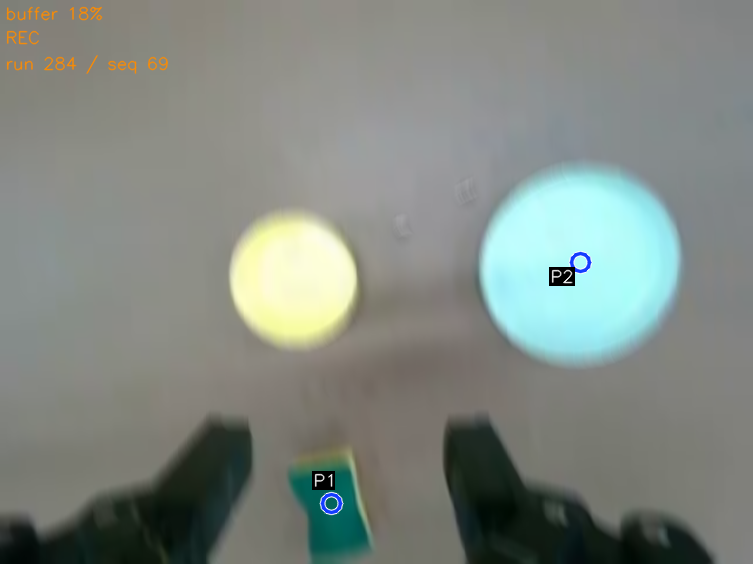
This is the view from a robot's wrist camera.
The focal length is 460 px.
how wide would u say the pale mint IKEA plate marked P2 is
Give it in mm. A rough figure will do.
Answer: 186 millimetres
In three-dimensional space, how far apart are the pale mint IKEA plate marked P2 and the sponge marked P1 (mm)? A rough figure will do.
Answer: 352 millimetres
